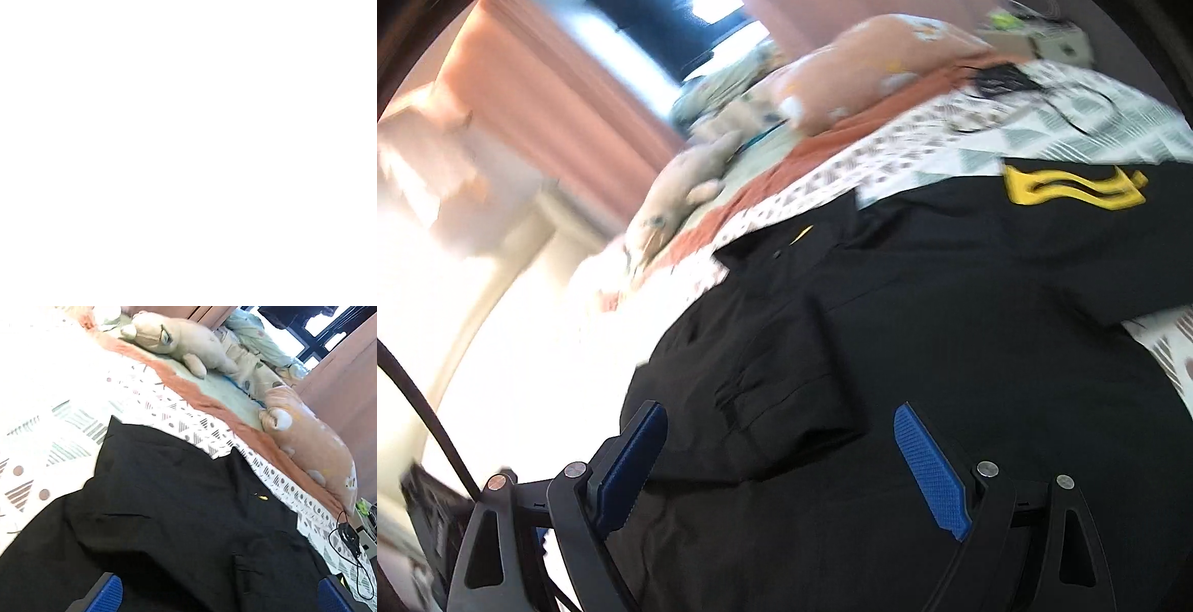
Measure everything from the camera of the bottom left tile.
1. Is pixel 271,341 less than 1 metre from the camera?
no
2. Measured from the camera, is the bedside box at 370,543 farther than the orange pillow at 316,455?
yes
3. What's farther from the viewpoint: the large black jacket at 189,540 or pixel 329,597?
the large black jacket at 189,540
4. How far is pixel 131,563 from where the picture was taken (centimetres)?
around 20.9 centimetres
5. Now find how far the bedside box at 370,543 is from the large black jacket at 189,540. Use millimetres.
around 1639 millimetres
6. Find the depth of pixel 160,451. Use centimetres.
around 39.3 centimetres
